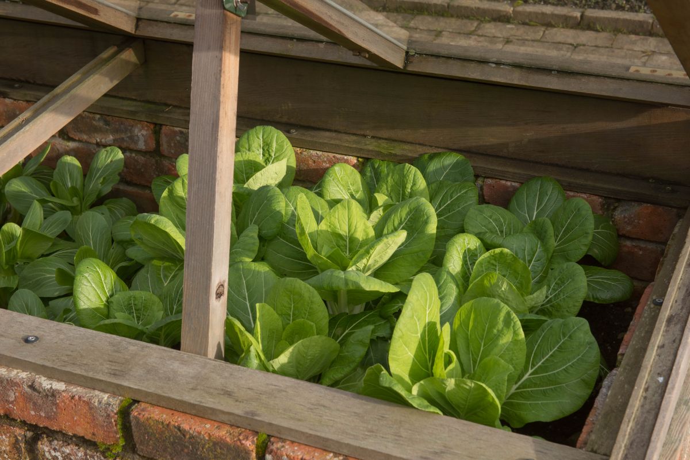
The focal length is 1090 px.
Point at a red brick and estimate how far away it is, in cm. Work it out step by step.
Position in the image: (112, 131)
Edges: (65, 126), (154, 138)
Span in pixels = sqrt((154 - 65)^2 + (138 - 126)^2) = 90 px
True span ≈ 23.4 cm
Distance = focal length * true span / span in pixels = 1090 * 23.4 / 90 = 283.4 cm
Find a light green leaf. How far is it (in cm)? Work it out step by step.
Position in the image: (416, 334)
Edges: (406, 387), (427, 273)
Span in pixels = sqrt((427 - 406)^2 + (387 - 273)^2) = 116 px
True span ≈ 20.5 cm
Distance = focal length * true span / span in pixels = 1090 * 20.5 / 116 = 192.6 cm
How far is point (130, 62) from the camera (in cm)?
273.7
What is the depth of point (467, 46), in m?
2.424
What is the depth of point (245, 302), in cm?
213.5
